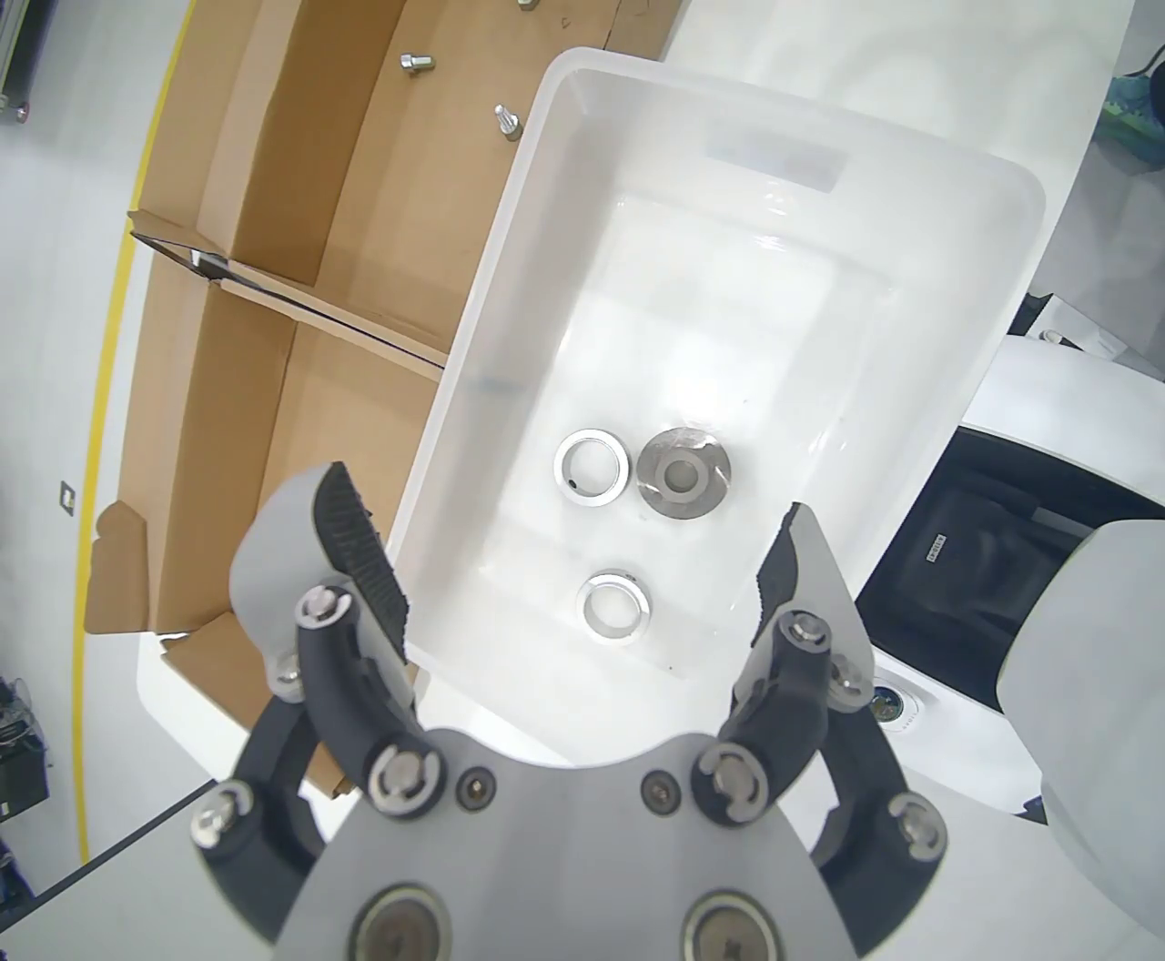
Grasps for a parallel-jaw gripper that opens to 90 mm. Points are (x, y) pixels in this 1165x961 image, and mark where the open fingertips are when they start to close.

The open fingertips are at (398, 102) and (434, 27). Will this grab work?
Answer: Yes

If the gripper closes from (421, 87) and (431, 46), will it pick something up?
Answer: Yes

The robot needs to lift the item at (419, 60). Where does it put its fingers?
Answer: [[421, 45], [422, 86]]

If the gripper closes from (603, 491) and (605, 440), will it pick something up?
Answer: No

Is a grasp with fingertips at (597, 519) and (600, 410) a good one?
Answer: Yes

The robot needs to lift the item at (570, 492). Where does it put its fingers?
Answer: [[595, 411], [597, 518]]

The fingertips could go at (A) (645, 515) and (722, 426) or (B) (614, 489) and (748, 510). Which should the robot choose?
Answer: A

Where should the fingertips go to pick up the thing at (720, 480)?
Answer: [[628, 441], [741, 502]]

